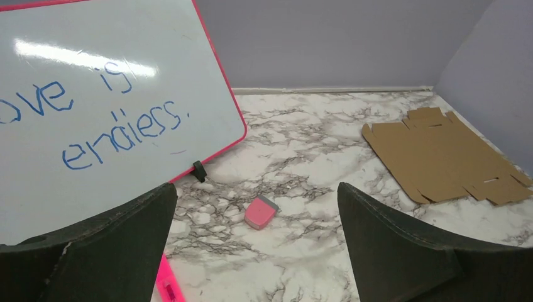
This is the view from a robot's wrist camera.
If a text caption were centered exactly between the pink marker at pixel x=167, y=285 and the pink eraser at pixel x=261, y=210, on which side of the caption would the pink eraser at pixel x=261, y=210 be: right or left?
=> Right
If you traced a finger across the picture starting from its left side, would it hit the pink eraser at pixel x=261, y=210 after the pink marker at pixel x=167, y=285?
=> Yes
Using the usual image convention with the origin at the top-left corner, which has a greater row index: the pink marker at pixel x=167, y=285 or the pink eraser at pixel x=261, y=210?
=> The pink marker
